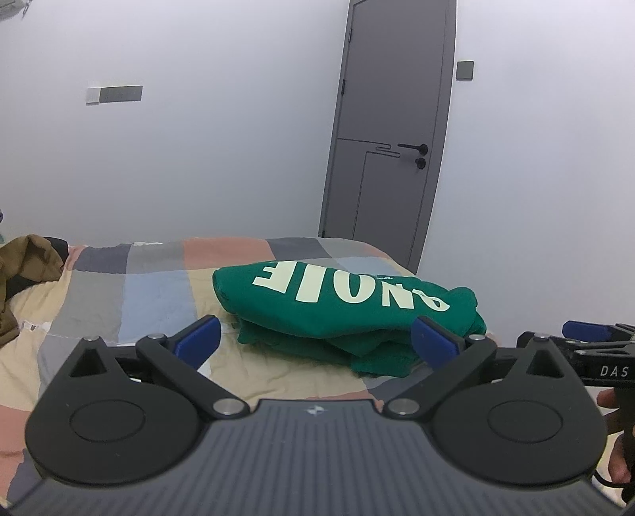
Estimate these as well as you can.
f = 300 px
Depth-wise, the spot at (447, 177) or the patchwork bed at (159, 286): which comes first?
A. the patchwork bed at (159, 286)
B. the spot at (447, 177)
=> A
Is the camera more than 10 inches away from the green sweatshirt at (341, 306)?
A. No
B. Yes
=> B
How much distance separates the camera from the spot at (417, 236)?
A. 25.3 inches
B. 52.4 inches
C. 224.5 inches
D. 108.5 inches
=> B
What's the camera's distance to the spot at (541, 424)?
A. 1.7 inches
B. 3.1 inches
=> A
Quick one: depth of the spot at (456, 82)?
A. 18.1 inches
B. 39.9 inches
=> B
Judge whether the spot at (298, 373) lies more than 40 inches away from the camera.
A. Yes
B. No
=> B
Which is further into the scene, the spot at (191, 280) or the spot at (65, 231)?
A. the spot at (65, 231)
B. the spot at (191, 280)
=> A
